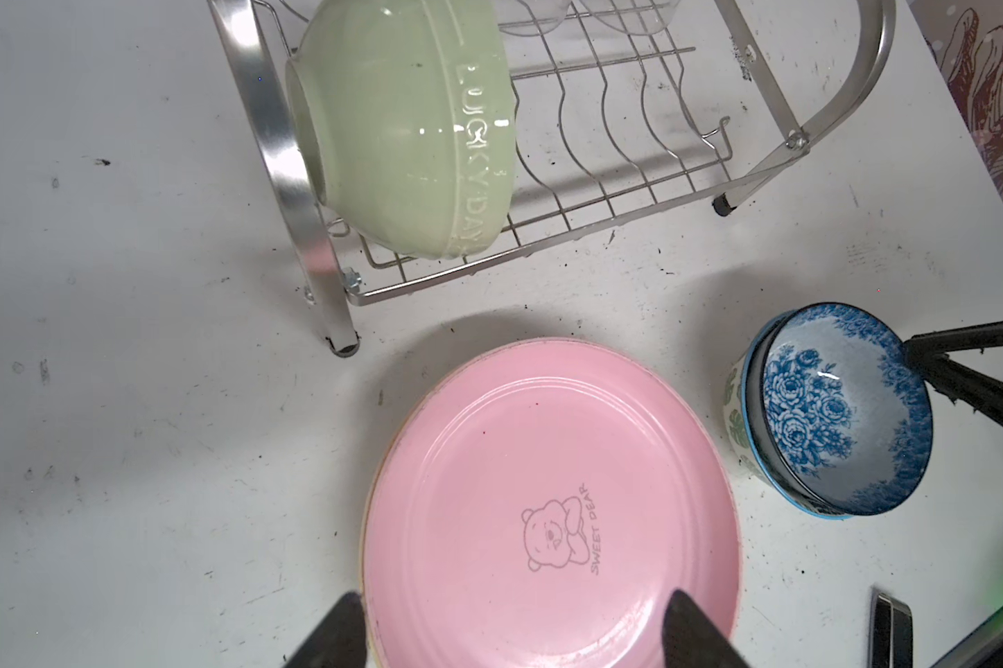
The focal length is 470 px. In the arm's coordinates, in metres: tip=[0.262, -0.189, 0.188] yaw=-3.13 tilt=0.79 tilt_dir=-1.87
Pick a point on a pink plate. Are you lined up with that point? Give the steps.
Pink plate: pixel (548, 509)
Where the gripper would land if it went straight down: (417, 541)
Gap right in the picture ≈ 0.072 m
Gap up in the picture ≈ 0.012 m
Picture right, in the arm's axes = (cos(yaw), sin(yaw)) = (cos(-3.13), sin(-3.13)) = (-1.000, -0.012)
Picture up, in the arm's axes = (-sin(yaw), cos(yaw)) = (0.012, -1.000)
Move = gap right × picture right + gap up × picture up = 0.072 × (-1.000, -0.012) + 0.012 × (0.012, -1.000) = (-0.072, -0.013) m
Target = tip + move = (0.262, -0.189) + (-0.072, -0.013) = (0.190, -0.202) m
Length of the move = √((-0.072)² + (-0.013)²) = 0.073 m
Lined up (within 0.02 m)? 0.073 ≥ 0.02, so no
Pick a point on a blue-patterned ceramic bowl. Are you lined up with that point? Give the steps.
Blue-patterned ceramic bowl: pixel (844, 402)
Where the gripper would land if it went straight down: (417, 541)
Gap right in the picture ≈ 0.277 m
Gap up in the picture ≈ 0.073 m
Picture right, in the arm's axes = (cos(yaw), sin(yaw)) = (cos(-3.13), sin(-3.13)) = (-1.000, -0.012)
Picture up, in the arm's axes = (-sin(yaw), cos(yaw)) = (0.012, -1.000)
Move = gap right × picture right + gap up × picture up = 0.277 × (-1.000, -0.012) + 0.073 × (0.012, -1.000) = (-0.276, -0.076) m
Target = tip + move = (0.262, -0.189) + (-0.276, -0.076) = (-0.014, -0.265) m
Length of the move = √((-0.276)² + (-0.076)²) = 0.286 m
Lined up (within 0.02 m)? 0.286 ≥ 0.02, so no
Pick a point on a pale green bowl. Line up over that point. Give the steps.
Pale green bowl: pixel (400, 93)
Where the gripper would land if it went straight down: (417, 541)
Gap right in the picture ≈ -0.026 m
Gap up in the picture ≈ 0.146 m
Picture right, in the arm's axes = (cos(yaw), sin(yaw)) = (cos(-3.13), sin(-3.13)) = (-1.000, -0.012)
Picture up, in the arm's axes = (-sin(yaw), cos(yaw)) = (0.012, -1.000)
Move = gap right × picture right + gap up × picture up = -0.026 × (-1.000, -0.012) + 0.146 × (0.012, -1.000) = (0.028, -0.146) m
Target = tip + move = (0.262, -0.189) + (0.028, -0.146) = (0.290, -0.335) m
Length of the move = √(0.028² + (-0.146)²) = 0.149 m
Already lined up (within 0.02 m)? 0.149 ≥ 0.02, so no
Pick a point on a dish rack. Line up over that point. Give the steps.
Dish rack: pixel (599, 100)
Where the gripper would land if it went straight down: (417, 541)
Gap right in the picture ≈ 0.129 m
Gap up in the picture ≈ 0.299 m
Picture right, in the arm's axes = (cos(yaw), sin(yaw)) = (cos(-3.13), sin(-3.13)) = (-1.000, -0.012)
Picture up, in the arm's axes = (-sin(yaw), cos(yaw)) = (0.012, -1.000)
Move = gap right × picture right + gap up × picture up = 0.129 × (-1.000, -0.012) + 0.299 × (0.012, -1.000) = (-0.125, -0.301) m
Target = tip + move = (0.262, -0.189) + (-0.125, -0.301) = (0.137, -0.490) m
Length of the move = √((-0.125)² + (-0.301)²) = 0.326 m
Already lined up (within 0.02 m)? 0.326 ≥ 0.02, so no
